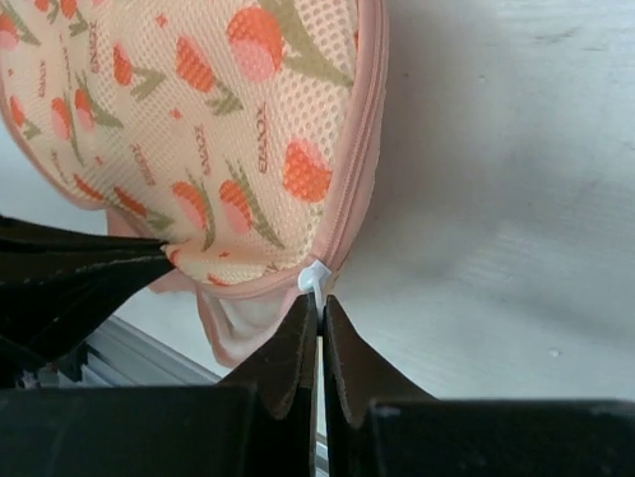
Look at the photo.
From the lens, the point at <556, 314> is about 0.193 m away.
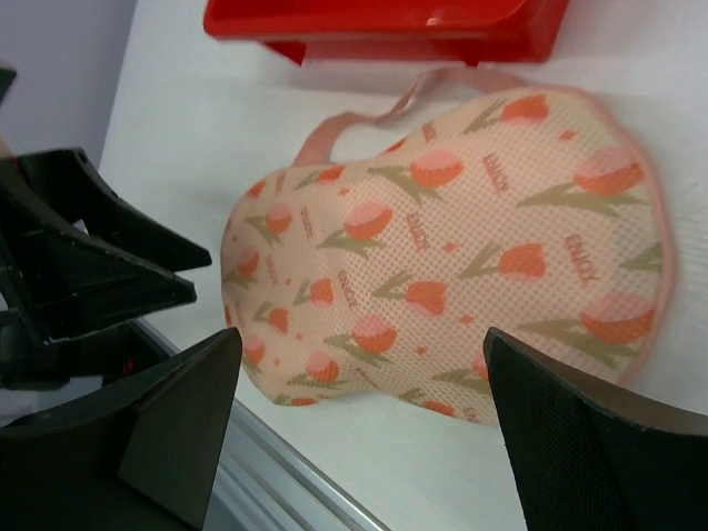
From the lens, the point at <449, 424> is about 0.273 m away.
